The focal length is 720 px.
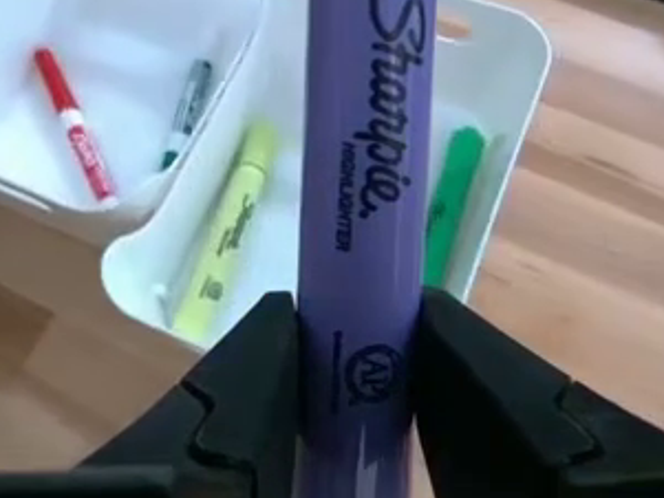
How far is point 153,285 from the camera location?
33.4 cm

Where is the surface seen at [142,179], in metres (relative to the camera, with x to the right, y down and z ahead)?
(-0.102, -0.037, 0.376)

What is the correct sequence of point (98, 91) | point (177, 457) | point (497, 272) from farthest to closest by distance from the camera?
1. point (98, 91)
2. point (497, 272)
3. point (177, 457)

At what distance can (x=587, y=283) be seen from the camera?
0.363 meters

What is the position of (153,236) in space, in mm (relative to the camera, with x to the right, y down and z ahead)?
(-80, -6, 316)

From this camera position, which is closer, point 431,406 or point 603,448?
point 603,448

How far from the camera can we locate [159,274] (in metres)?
0.334

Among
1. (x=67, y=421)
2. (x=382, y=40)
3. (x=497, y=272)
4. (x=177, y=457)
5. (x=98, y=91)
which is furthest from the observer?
(x=98, y=91)

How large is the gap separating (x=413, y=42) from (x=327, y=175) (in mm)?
19

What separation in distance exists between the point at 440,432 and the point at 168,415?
0.119 feet

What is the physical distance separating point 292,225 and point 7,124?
17.3 centimetres

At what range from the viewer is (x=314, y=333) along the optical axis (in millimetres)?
93

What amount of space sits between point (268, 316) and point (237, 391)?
22 millimetres

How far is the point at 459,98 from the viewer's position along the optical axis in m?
0.383

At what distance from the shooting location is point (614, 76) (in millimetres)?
408

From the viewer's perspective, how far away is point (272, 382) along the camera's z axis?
7.6cm

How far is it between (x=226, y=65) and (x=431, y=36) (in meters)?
0.331

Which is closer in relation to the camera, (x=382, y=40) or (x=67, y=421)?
(x=382, y=40)

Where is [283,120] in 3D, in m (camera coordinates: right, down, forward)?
(-0.027, -0.071, 0.386)

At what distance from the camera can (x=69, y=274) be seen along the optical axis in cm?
36.1

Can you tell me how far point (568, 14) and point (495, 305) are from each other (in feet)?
0.619

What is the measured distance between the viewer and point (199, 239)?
0.355 metres

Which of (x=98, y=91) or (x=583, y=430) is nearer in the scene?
(x=583, y=430)
